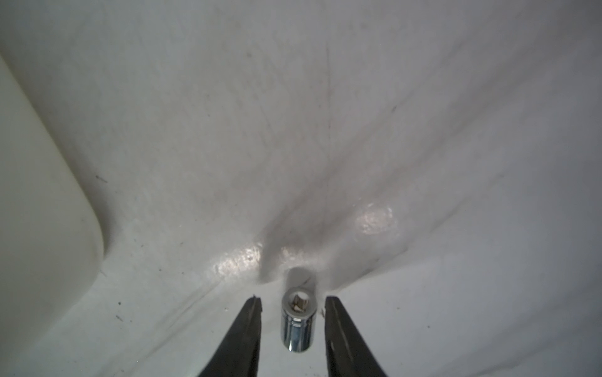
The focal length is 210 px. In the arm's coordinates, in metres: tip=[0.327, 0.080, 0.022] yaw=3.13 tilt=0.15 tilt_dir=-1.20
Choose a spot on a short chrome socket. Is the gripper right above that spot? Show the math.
Short chrome socket: pixel (297, 321)
Spot straight below the gripper: (294, 309)
Error right in the picture ≈ 0.002 m
Error up in the picture ≈ -0.002 m
Picture right, in the arm's axes = (cos(yaw), sin(yaw)) = (cos(3.13), sin(3.13)) = (-1.000, 0.012)
Picture up, in the arm's axes = (-sin(yaw), cos(yaw)) = (-0.012, -1.000)
Move = error right * picture right + error up * picture up = 0.002 * (-1.000, 0.012) + (-0.002) * (-0.012, -1.000) = (-0.002, 0.002) m
Target = tip + move = (0.327, 0.080) + (-0.002, 0.002) = (0.325, 0.082) m
Distance to move = sqrt((-0.002)^2 + 0.002^2) = 0.003 m
Lined up (within 0.02 m)? 0.003 < 0.02, so yes
